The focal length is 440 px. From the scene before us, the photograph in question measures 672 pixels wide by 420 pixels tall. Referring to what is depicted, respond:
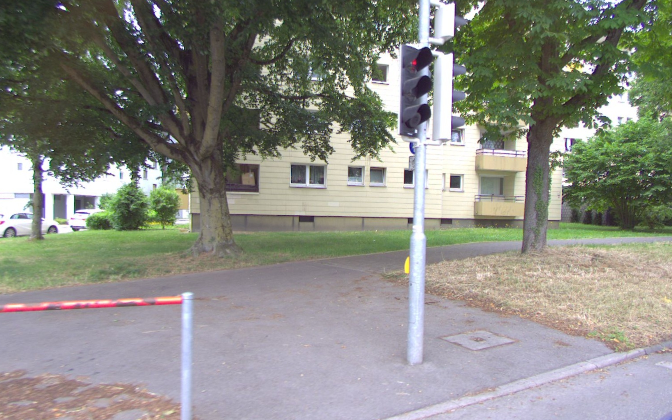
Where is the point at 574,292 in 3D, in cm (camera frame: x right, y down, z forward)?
(371, 125, 725)

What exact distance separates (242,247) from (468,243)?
806 cm

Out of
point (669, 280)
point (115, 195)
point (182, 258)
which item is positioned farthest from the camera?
point (115, 195)

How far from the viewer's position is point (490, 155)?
1056 inches

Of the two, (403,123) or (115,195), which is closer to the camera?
(403,123)

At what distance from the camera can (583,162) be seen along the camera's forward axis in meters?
28.6

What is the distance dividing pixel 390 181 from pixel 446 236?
636cm

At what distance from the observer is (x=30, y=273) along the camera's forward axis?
28.6 ft

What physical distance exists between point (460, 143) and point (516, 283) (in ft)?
65.3

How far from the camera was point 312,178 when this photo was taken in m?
22.8

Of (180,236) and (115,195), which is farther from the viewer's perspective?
(115,195)

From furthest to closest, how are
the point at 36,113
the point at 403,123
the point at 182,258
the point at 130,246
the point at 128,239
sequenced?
the point at 128,239 > the point at 130,246 > the point at 36,113 > the point at 182,258 > the point at 403,123

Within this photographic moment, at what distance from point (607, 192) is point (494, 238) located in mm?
14940

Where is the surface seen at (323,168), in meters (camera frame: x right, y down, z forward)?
(-0.69, -2.07, 23.18)

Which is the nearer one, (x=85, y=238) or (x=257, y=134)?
(x=257, y=134)

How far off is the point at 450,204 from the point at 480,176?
2548 millimetres

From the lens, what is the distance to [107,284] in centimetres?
796

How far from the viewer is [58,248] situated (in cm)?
1354

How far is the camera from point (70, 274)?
8.84 metres

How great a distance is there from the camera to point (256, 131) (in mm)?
14757

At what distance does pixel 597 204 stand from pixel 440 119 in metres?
31.3

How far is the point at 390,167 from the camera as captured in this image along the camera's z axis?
2382cm

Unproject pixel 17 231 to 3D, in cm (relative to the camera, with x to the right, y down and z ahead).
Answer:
(-1696, 106, 2205)
